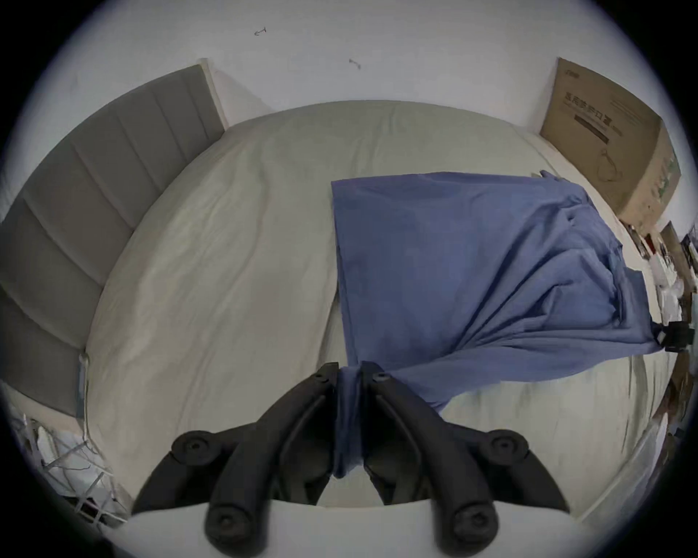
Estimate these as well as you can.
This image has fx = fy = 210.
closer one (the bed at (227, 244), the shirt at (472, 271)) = shirt
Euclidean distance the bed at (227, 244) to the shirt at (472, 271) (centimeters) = 29
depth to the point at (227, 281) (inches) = 8
